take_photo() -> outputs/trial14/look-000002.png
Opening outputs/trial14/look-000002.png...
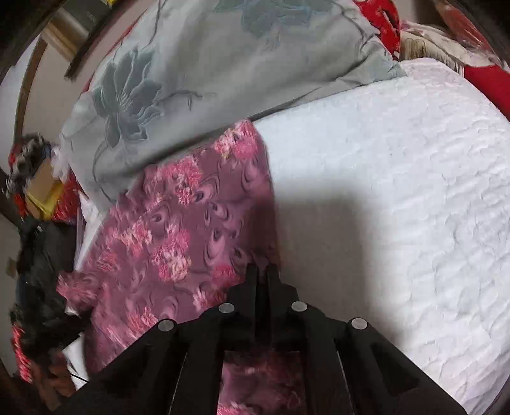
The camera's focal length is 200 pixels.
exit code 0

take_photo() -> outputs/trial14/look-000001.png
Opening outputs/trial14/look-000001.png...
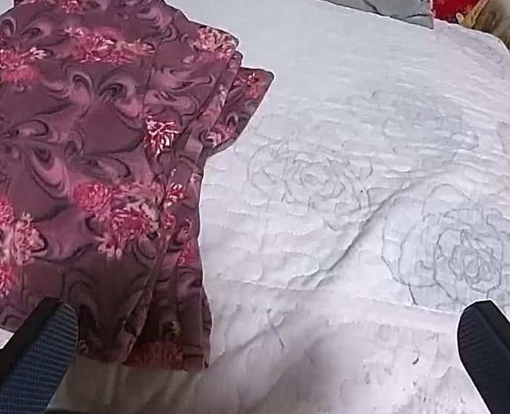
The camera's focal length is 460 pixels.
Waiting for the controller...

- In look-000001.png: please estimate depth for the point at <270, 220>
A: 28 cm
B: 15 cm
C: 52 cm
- A
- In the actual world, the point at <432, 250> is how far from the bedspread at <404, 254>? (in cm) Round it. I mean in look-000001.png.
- 2 cm
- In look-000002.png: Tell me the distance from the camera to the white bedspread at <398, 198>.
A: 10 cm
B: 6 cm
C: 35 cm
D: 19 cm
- A
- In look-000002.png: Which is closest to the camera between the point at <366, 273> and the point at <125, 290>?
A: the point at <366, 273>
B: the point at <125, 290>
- A
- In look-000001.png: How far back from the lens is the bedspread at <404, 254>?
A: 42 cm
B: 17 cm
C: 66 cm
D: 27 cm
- D
